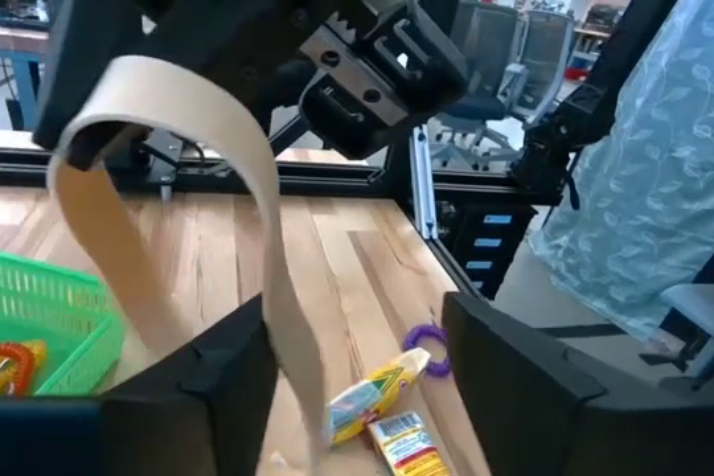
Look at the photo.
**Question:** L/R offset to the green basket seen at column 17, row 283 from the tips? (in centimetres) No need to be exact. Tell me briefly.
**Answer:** Best guess: 24 cm left.

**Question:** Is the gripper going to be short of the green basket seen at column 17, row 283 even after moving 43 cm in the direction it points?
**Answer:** no

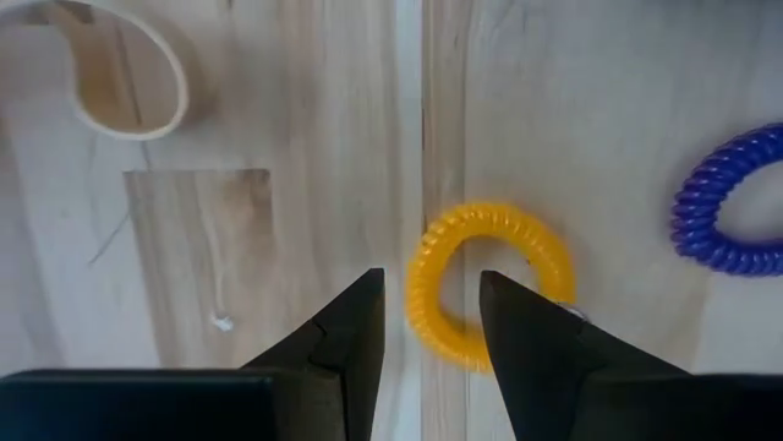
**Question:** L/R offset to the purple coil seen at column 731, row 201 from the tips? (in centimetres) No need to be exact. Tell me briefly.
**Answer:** Best guess: 9 cm right.

